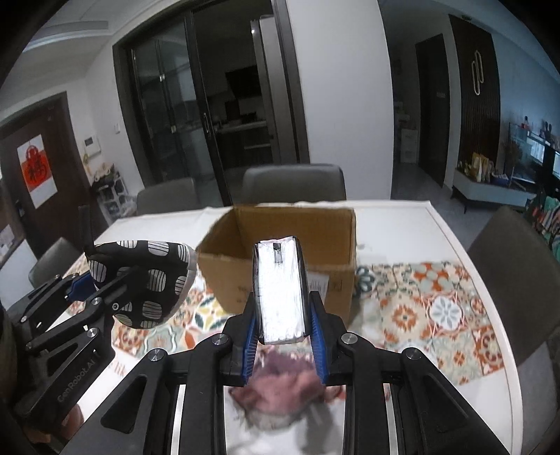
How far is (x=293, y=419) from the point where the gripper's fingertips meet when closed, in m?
0.21

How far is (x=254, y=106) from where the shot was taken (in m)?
3.14

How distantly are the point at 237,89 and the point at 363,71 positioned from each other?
2726mm

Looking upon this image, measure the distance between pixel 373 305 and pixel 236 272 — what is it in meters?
0.25

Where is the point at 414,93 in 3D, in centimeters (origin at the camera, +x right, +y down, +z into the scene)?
(203.8, -227.7, 228.7)

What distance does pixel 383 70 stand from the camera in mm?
913

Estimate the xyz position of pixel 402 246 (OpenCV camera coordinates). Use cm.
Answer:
(28.6, 1.4, 46.4)

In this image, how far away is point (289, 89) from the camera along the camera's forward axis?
113.4 centimetres

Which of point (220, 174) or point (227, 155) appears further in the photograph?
point (227, 155)

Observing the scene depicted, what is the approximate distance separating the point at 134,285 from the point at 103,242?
3.118 ft

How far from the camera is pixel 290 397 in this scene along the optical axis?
8.51 inches

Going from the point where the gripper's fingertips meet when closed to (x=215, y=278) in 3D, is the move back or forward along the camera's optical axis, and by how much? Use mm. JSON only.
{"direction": "forward", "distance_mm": 191}

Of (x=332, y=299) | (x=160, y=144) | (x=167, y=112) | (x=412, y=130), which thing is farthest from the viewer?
(x=412, y=130)

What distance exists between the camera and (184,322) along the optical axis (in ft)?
1.24

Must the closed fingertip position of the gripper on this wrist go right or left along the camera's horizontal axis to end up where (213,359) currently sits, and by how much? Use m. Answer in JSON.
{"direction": "left", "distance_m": 0.024}

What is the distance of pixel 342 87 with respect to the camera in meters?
1.05

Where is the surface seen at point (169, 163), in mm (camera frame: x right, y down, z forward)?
(-1038, -707, 1693)

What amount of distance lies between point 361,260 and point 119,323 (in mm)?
591

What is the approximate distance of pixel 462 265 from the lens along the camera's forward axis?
376 millimetres

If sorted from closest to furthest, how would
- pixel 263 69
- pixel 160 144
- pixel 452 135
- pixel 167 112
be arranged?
pixel 263 69 → pixel 167 112 → pixel 160 144 → pixel 452 135

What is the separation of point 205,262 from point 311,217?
190 millimetres

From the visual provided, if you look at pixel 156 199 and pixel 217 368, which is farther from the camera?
pixel 156 199

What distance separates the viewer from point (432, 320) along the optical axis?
29.8 centimetres

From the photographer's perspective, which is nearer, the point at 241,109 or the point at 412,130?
the point at 412,130

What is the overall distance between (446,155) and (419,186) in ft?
1.90

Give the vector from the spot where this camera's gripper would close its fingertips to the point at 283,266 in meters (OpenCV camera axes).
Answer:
(-0.001, -0.024, -0.021)

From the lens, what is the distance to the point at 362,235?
52.4 cm
